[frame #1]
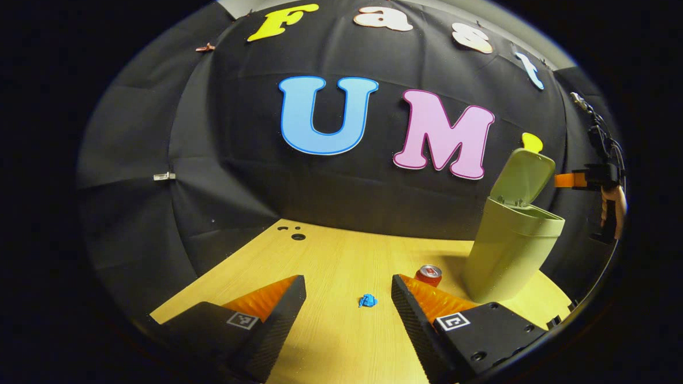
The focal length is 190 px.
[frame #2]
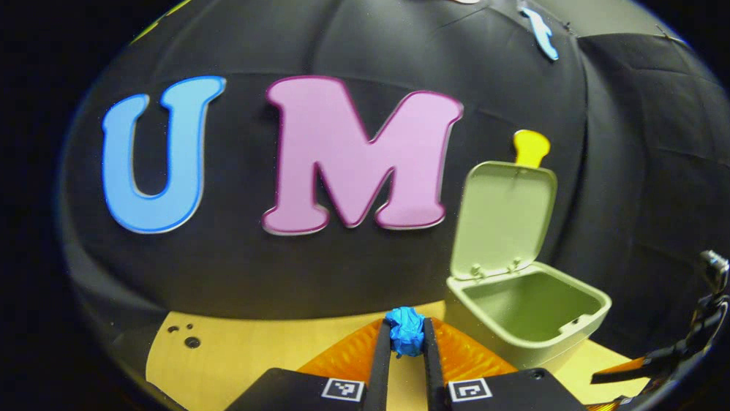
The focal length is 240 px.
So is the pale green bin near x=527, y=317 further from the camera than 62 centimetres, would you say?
No
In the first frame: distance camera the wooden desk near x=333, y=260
52.8 centimetres
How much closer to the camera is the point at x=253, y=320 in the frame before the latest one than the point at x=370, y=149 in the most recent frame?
34.3 centimetres
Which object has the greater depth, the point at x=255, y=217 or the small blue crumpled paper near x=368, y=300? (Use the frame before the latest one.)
The point at x=255, y=217
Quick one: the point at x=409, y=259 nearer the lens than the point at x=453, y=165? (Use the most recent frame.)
No
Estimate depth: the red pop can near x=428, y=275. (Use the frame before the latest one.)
31.9 centimetres
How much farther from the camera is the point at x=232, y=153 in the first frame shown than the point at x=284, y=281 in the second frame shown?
18.9 centimetres
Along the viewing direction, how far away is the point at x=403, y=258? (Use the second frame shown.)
51.0 centimetres
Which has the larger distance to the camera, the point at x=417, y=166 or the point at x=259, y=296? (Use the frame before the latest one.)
The point at x=417, y=166
